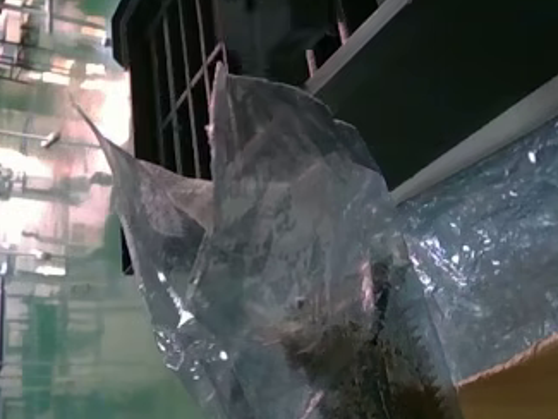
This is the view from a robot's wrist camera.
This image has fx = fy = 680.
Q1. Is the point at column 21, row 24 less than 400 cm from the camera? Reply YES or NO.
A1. NO.

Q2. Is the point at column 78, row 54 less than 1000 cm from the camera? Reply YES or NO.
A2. YES.

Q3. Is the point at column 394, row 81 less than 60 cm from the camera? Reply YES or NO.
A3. YES.

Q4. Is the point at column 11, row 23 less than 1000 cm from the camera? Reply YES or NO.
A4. YES.

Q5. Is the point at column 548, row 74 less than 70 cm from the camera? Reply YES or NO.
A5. YES.

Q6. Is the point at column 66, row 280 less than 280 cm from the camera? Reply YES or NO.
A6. NO.

